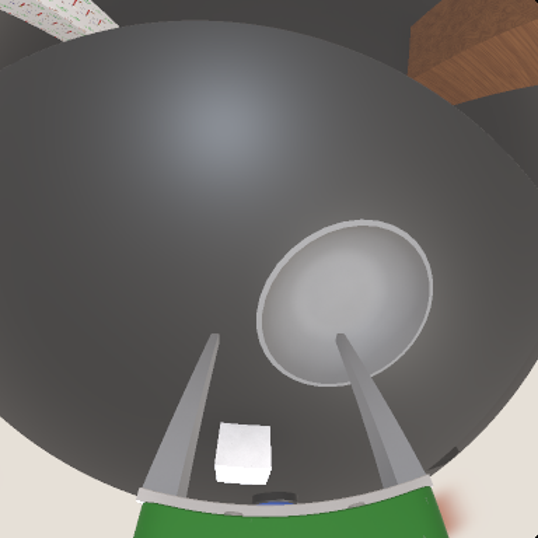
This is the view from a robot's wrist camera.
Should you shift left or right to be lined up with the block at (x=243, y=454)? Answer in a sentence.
In the photo, the block at (x=243, y=454) is found to the left of the gripper.

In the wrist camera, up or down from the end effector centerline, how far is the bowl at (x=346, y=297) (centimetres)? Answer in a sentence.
The up/down move of the end effector in its own frame that lines it up with the bowl at (x=346, y=297) is 1.5 cm up.

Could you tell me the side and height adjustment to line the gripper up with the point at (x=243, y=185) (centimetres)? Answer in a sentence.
The lateral and vertical move bringing the gripper in line with the point at (x=243, y=185) is 2.1 cm to the left and 8.7 cm up.

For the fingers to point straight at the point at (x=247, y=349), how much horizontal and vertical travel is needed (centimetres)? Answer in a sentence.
Depth aside, aligning with the point at (x=247, y=349) needs a move of 2.1 cm to the left and 3.0 cm down.

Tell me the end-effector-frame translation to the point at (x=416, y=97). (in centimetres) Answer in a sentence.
Expressed in the hand's own frame, the displacement to the point at (x=416, y=97) is 9.7 cm to the right, 16.1 cm up and 3.1 cm forward.

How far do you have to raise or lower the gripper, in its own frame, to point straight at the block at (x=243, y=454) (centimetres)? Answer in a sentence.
In the wrist view, the vertical jog that puts the tool tip in line with the block at (x=243, y=454) is 13.3 cm down.

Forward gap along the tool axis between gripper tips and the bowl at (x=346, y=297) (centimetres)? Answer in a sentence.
The bowl at (x=346, y=297) lies ahead of the gripper tips, along the gripper axis, by 2.2 cm.

